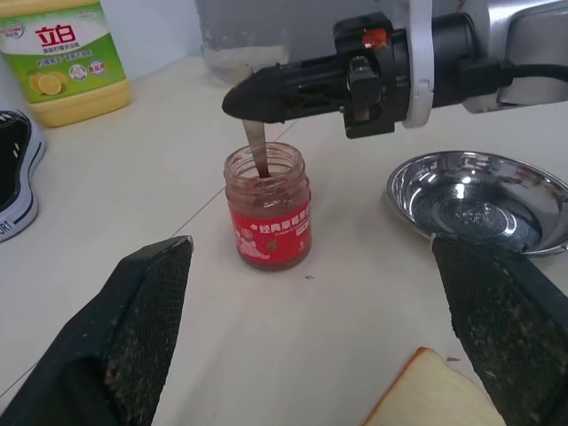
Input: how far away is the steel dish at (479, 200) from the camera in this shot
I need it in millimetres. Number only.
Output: 294
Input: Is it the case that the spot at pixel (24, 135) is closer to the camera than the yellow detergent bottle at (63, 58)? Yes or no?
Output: yes
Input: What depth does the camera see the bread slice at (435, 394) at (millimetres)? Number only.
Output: 183
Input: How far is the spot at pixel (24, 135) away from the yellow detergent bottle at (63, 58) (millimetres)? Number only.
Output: 138
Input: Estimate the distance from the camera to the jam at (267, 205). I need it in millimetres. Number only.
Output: 220
